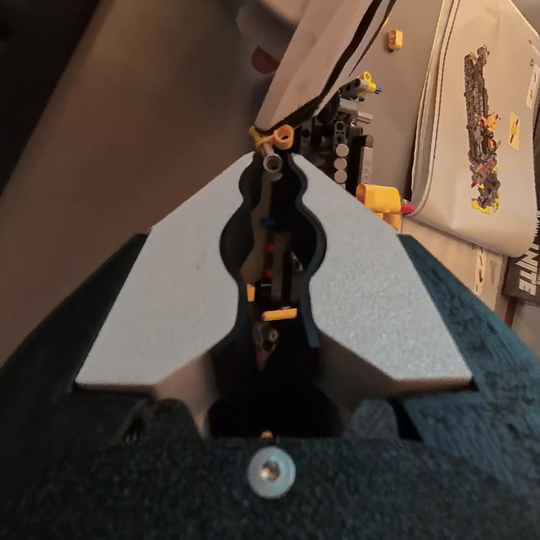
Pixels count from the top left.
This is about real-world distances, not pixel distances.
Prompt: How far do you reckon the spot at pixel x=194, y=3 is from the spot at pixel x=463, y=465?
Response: About 23.5 cm apart.

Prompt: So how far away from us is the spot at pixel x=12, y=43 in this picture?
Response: 14.5 cm.

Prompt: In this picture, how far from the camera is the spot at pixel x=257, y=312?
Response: Maybe 26.2 cm.

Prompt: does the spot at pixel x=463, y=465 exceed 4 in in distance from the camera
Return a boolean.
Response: False

